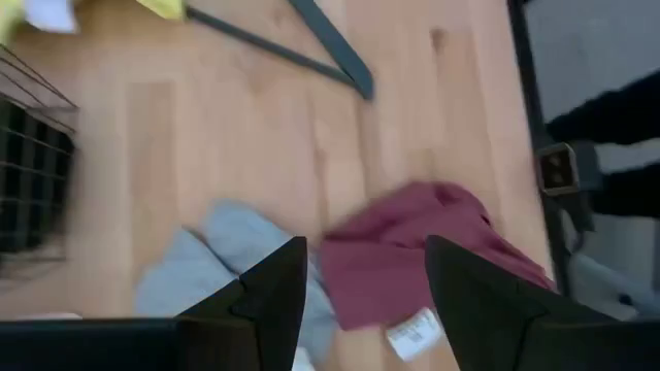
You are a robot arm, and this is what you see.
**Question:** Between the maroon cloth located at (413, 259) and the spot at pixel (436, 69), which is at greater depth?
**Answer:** The more distant is the spot at pixel (436, 69).

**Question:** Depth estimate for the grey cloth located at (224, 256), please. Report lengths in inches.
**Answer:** It's roughly 11.8 in from the lens.

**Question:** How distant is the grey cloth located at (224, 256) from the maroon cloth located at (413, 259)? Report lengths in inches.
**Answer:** Around 6.7 in.

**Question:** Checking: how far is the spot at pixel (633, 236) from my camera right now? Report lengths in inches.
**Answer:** That's 13.7 in.

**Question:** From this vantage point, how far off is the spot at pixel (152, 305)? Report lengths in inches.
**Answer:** Depth: 11.5 in.

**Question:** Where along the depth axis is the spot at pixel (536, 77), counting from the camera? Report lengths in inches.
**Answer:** The depth is 14.4 in.

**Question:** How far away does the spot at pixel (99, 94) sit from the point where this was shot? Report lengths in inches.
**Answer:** Depth: 13.5 in.

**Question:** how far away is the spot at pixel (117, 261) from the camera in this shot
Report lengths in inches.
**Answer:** Close to 12.7 in.

